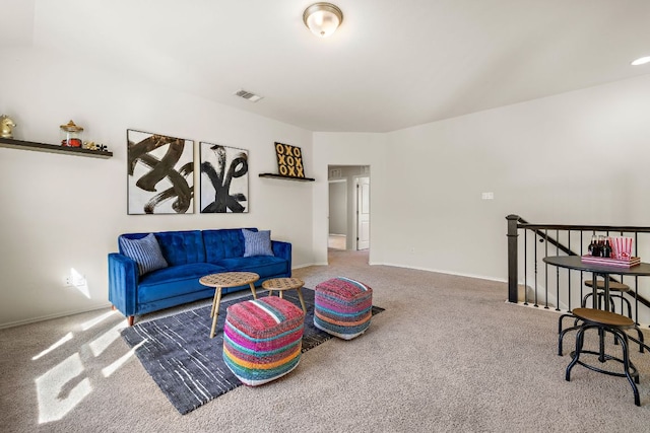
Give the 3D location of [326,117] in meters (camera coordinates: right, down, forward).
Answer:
(0.03, -1.70, 4.96)

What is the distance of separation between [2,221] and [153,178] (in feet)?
4.53

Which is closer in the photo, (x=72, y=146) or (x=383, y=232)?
(x=72, y=146)

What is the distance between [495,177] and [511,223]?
4.49ft

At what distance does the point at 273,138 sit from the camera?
5156 millimetres

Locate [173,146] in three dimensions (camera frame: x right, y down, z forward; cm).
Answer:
(-201, -93, 384)

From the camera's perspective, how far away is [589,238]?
153 inches

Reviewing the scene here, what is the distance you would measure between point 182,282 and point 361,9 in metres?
3.04

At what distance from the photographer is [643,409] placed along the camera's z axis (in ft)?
5.32

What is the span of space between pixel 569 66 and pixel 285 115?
12.3 feet

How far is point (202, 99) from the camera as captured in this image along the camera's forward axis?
4168 millimetres

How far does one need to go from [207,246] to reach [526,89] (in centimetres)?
476

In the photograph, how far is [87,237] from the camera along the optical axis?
3180mm

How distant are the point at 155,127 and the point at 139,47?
3.45 feet

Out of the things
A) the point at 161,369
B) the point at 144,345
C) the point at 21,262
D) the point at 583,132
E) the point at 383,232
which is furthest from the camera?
the point at 383,232

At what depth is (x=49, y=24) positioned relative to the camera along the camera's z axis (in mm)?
2562

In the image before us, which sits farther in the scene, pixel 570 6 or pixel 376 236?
pixel 376 236

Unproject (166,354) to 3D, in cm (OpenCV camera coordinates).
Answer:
(-121, 105, 221)

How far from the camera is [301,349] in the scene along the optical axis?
84.9 inches

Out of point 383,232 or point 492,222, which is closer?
point 492,222

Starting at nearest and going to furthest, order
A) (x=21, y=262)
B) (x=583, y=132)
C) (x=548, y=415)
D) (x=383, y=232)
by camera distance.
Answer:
(x=548, y=415) → (x=21, y=262) → (x=583, y=132) → (x=383, y=232)

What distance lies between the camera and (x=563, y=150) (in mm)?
4055

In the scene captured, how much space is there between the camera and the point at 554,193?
4141 mm
